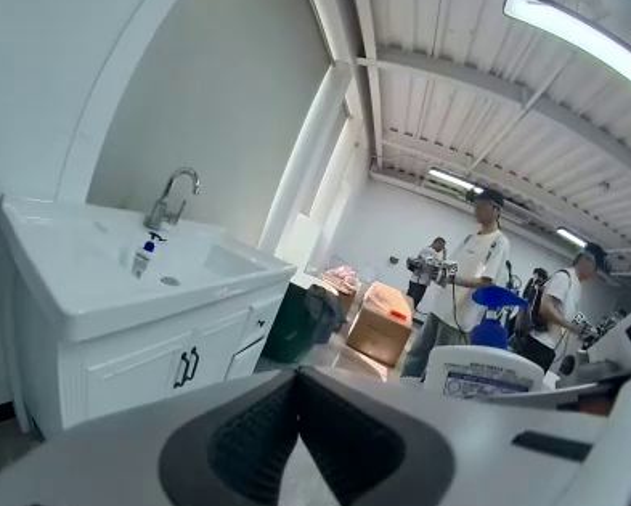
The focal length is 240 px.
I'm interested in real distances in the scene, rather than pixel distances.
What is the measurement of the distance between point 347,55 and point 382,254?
3.138 meters

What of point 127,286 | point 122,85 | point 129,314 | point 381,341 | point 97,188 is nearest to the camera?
point 129,314

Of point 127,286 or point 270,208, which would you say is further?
point 270,208

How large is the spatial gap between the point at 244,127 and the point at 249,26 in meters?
0.571

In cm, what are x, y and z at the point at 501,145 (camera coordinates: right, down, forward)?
(245.7, -138.6, 260.4)

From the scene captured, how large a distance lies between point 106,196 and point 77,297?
71.4 centimetres

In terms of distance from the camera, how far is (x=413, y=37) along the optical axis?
65.34 inches

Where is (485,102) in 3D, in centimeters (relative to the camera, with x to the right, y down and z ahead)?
(183.1, -158.2, 204.1)

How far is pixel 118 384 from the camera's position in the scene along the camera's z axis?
353 millimetres

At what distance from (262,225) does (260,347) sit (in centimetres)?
118.1

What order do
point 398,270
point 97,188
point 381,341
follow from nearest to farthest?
1. point 97,188
2. point 381,341
3. point 398,270

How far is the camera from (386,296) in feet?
9.569

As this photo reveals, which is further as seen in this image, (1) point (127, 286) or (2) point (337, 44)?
(2) point (337, 44)

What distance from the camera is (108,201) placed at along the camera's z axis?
0.729m

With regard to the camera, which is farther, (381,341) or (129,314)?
(381,341)

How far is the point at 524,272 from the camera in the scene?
12.396 ft

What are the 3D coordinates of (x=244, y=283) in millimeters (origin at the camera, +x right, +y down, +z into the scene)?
(-206, 90, 686)

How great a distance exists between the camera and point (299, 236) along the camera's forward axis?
9.678 ft

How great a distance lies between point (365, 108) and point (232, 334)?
3.023 metres

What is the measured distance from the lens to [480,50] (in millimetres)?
1472

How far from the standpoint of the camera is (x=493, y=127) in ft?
7.758

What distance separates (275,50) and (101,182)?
1.258m

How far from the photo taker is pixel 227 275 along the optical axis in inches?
40.22
